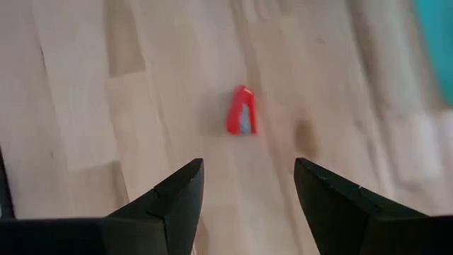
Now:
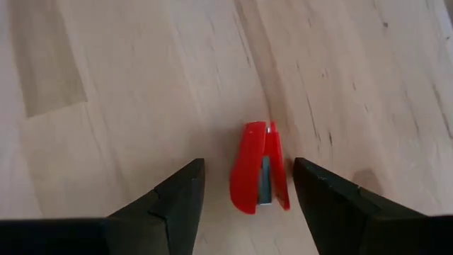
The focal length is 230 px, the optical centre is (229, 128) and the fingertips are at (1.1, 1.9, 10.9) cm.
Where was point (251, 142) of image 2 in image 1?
[238, 101]
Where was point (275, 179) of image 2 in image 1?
[250, 118]
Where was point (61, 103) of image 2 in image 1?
[132, 70]
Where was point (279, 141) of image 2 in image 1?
[254, 99]
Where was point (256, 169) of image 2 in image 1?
[241, 116]
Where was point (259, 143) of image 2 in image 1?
[243, 102]
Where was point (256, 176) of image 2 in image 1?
[241, 119]
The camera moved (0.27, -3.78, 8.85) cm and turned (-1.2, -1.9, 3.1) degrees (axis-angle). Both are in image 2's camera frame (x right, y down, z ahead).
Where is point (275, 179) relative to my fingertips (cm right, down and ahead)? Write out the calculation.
Match in image 1: (250, 118)
Lens distortion: small
Without the rotation = (250, 118) rotated by (1.2, 1.9, -3.1) degrees = (257, 112)
Parallax in y = 112 - 179 = -67 px
Pixels from centre = 112 - 128 = -16 px
Depth = (focal length * move down - pixels from centre * move ahead) / parallax = (230 * (-3.78) - (-16) * 8.85) / (-67) = (-869.4 - (-141.6)) / (-67) = -727.8 / (-67) = 10.9 cm
Right of the camera = (x - centre x) * depth / focal length = (275 - 229) * 10.9 / 230 = 2.2 cm
Down from the camera = (y - centre y) * depth / focal length = (179 - 128) * 10.9 / 230 = 2.4 cm
Offset = (right, down, depth) - fingertips = (2.2, 2.4, 10.9) - (1.1, 1.9, 10.9) = (1.1, 0.5, 0.0) cm
Between the fingers? yes
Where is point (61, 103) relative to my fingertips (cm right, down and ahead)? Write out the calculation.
Match in image 1: (132, 70)
Lens distortion: small
Without the rotation = (132, 70) rotated by (1.2, 1.9, -3.1) degrees = (137, 71)
Parallax in x = 137 - 61 = 76 px
Pixels from centre = 137 - 229 = -92 px
Depth = (focal length * move right - pixels from centre * move ahead) / parallax = (230 * 0.27 - (-92) * 8.85) / 76 = (62.1 - (-814.2)) / 76 = 876.3 / 76 = 11.5 cm
Right of the camera = (x - centre x) * depth / focal length = (61 - 229) * 11.5 / 230 = -8.4 cm
Down from the camera = (y - centre y) * depth / focal length = (103 - 128) * 11.5 / 230 = -1.2 cm
Offset = (right, down, depth) - fingertips = (-8.4, -1.2, 11.5) - (1.1, 1.9, 10.9) = (-9.5, -3.1, 0.6) cm
Between the fingers? no
